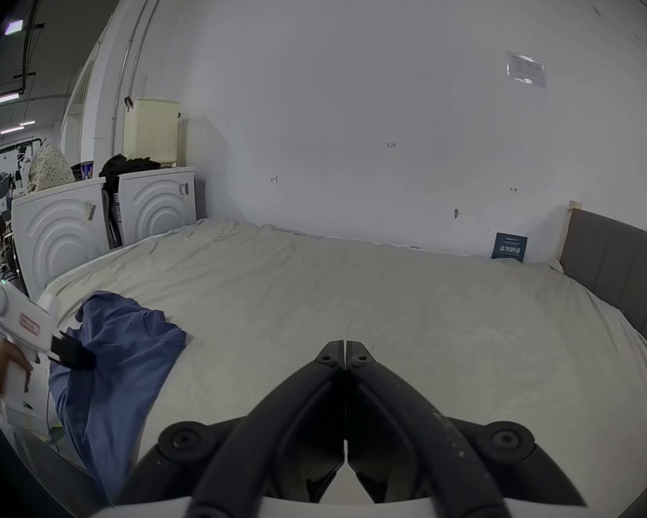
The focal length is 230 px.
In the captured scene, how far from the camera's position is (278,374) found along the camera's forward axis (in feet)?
1.148

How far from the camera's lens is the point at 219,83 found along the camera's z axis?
3.909 ft

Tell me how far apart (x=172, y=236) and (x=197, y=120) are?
987 mm

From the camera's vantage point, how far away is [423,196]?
38.16 inches

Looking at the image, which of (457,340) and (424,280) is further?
(424,280)

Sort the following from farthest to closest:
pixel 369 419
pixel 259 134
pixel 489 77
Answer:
pixel 259 134 → pixel 489 77 → pixel 369 419

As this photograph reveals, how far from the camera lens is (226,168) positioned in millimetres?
1363

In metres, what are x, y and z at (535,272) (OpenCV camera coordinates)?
(0.860, 0.074, 0.675)

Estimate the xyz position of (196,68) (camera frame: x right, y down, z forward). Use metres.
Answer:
(-1.061, -1.444, 1.224)

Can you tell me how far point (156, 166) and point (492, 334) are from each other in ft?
5.654

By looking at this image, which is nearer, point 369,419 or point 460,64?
point 369,419

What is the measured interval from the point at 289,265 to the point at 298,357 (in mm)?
394

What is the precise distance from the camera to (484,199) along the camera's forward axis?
85.6 centimetres

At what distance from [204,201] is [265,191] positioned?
1.911 feet

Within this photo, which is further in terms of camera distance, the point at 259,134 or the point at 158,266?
the point at 259,134

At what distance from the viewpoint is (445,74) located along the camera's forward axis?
2.378 ft

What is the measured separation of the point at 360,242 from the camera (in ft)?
3.381

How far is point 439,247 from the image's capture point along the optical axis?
1011mm

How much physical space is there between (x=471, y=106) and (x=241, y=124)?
128.1cm

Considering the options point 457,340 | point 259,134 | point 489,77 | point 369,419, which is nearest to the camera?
point 369,419

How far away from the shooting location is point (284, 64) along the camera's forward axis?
990 mm

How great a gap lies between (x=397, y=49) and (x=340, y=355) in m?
1.271

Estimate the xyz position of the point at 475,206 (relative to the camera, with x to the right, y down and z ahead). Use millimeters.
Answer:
(693, -235, 883)
